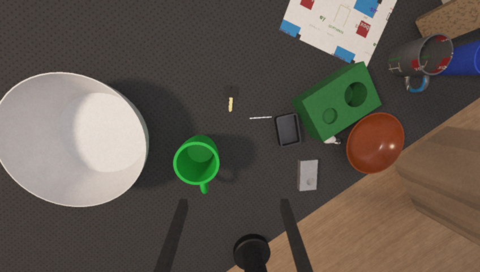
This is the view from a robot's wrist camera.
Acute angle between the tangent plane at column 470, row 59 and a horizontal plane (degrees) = 83
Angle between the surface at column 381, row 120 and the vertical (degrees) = 45
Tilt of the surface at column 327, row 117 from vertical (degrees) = 90
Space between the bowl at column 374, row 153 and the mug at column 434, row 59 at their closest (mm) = 59
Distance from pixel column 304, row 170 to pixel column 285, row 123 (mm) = 116
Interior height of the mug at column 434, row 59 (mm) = 65
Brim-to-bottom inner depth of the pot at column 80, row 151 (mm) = 82
